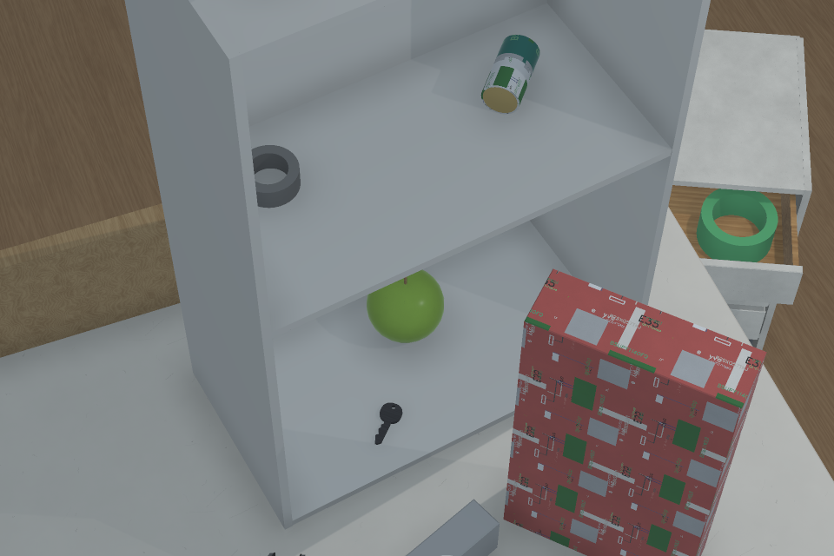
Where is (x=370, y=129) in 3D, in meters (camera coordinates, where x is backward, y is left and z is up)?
(-1.398, 0.038, 0.122)

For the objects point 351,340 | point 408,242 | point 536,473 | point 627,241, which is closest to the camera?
point 408,242

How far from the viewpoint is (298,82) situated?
1.389 meters

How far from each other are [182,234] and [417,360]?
1.067 feet

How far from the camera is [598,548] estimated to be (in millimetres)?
1496

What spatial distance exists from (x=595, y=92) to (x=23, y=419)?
617 millimetres

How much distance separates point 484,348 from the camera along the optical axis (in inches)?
64.35

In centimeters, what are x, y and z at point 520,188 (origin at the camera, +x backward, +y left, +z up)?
(-136.3, -8.3, 7.2)

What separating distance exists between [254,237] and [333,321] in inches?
18.87

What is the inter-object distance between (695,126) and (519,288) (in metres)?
0.832

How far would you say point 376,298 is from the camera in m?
1.598

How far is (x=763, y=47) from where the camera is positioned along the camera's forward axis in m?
2.511

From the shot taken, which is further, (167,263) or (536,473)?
(167,263)

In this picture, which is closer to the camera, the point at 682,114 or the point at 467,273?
the point at 682,114

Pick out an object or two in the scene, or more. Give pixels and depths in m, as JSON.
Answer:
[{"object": "battery", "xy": [510, 74], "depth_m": 1.390}, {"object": "key", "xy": [387, 420], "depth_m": 1.583}]

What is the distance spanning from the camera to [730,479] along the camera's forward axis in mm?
1562

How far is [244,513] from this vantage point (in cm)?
153.8

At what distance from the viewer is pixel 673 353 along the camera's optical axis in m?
1.262
